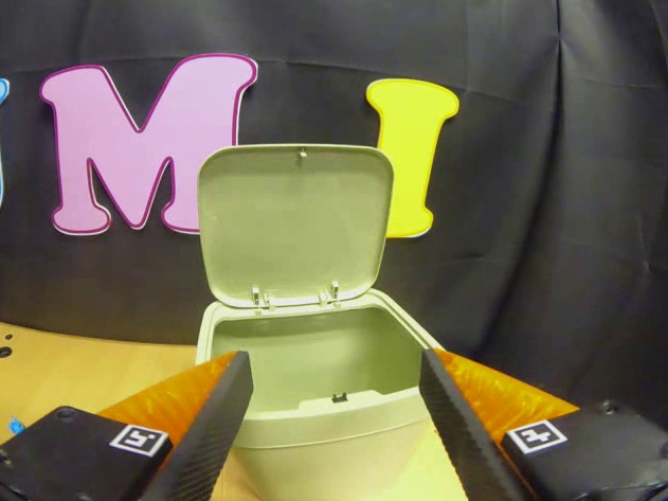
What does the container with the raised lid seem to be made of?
It seems to be made of plastic.

Let me know whether pixel x=347, y=66 is farther from the camera than 23in.
Nope

Tell me if pixel x=151, y=426 is beyond 1in from the camera.
Yep

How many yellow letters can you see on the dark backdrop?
There is one yellow letter on the backdrop.

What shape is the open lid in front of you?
The lid is roughly square with rounded corners.

